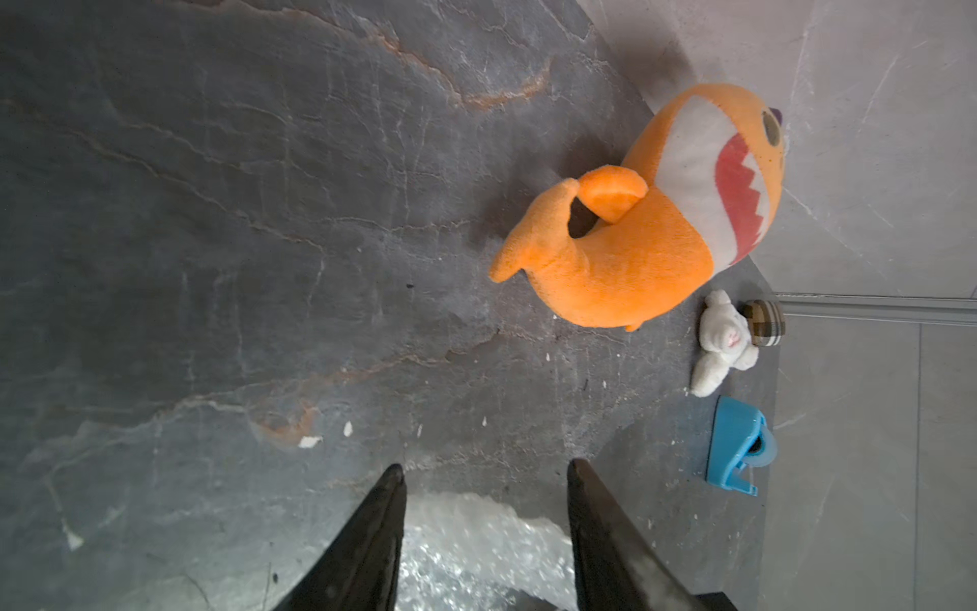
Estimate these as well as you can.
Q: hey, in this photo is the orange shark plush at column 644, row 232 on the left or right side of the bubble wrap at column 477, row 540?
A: right
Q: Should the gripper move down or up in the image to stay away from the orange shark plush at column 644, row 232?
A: down
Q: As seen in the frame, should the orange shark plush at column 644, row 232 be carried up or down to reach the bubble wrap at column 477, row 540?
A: down
